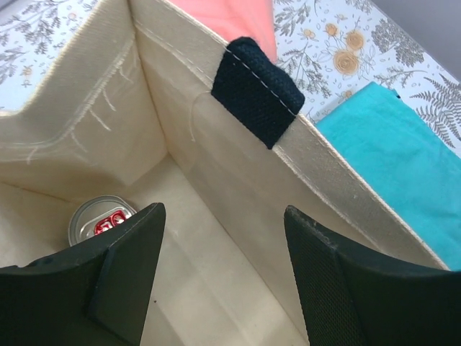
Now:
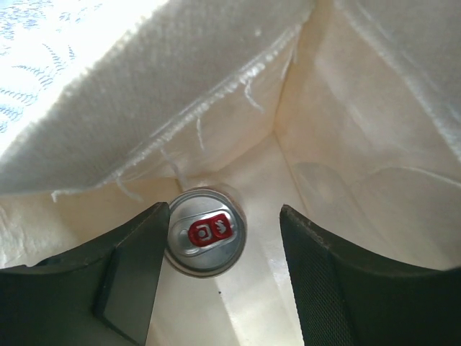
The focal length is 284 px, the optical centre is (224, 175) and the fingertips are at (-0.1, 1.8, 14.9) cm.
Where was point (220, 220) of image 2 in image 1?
[118, 216]
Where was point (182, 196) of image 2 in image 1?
[91, 201]
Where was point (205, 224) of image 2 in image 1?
[106, 221]
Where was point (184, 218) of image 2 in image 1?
[91, 220]
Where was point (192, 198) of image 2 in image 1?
[99, 203]
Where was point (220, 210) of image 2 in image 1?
[118, 209]
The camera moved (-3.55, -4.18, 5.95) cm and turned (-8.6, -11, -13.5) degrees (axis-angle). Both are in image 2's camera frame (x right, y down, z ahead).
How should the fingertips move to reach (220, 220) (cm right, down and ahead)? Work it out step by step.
In image 1: (118, 216)
Lens distortion: small
Without the rotation = (118, 216) rotated by (8.6, 11, 13.5) degrees = (175, 154)
Disparity in y = 154 − 220 = -66 px
Pixels from centre = 154 − 175 = -21 px
Depth = (focal length × move down − pixels from centre × move ahead) ÷ disparity = (284 × (-4.18) − (-21) × 5.95) ÷ (-66) = (-1187.12 − (-124.95)) ÷ (-66) = -1062.17 ÷ (-66) = 16.1 cm
Right of the camera = (x − centre x) × depth ÷ focal length = (220 − 224) × 16.1 ÷ 284 = -0.2 cm
Down from the camera = (y − centre y) × depth ÷ focal length = (220 − 175) × 16.1 ÷ 284 = 2.6 cm
Offset = (right, down, depth) − fingertips = (-0.2, 2.6, 16.1) − (-0.1, 1.8, 14.9) = (-0.1, 0.8, 1.2) cm
Is that point where the fingertips would close? maybe
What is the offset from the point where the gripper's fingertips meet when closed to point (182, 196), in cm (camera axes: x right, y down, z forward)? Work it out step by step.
In image 1: (91, 201)
Lens distortion: small
Without the rotation = (91, 201) rotated by (8.6, 11, 13.5) degrees = (155, 135)
Disparity in y = 135 − 196 = -61 px
Pixels from centre = 135 − 175 = -40 px
Depth = (focal length × move down − pixels from centre × move ahead) ÷ disparity = (284 × (-4.18) − (-40) × 5.95) ÷ (-61) = (-1187.12 − (-238)) ÷ (-61) = -949.12 ÷ (-61) = 15.6 cm
Right of the camera = (x − centre x) × depth ÷ focal length = (182 − 224) × 15.6 ÷ 284 = -2.3 cm
Down from the camera = (y − centre y) × depth ÷ focal length = (196 − 175) × 15.6 ÷ 284 = 1.2 cm
Offset = (right, down, depth) − fingertips = (-2.3, 1.2, 15.6) − (-0.1, 1.8, 14.9) = (-2.2, -0.6, 0.7) cm
Is that point where the fingertips would close? maybe
